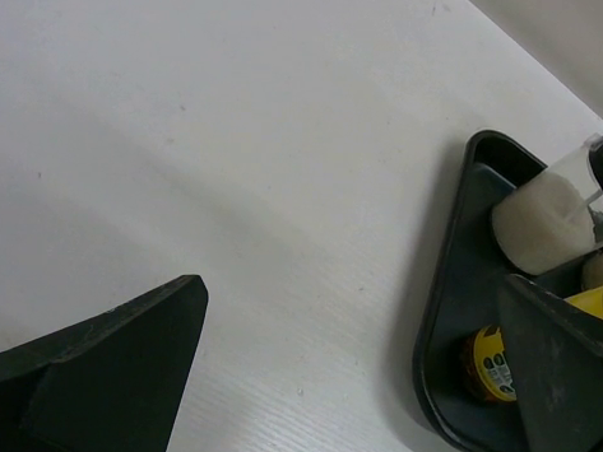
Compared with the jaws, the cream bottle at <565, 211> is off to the right.
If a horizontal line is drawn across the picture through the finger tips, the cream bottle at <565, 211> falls above it.
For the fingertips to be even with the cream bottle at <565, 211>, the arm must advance 126 millimeters.
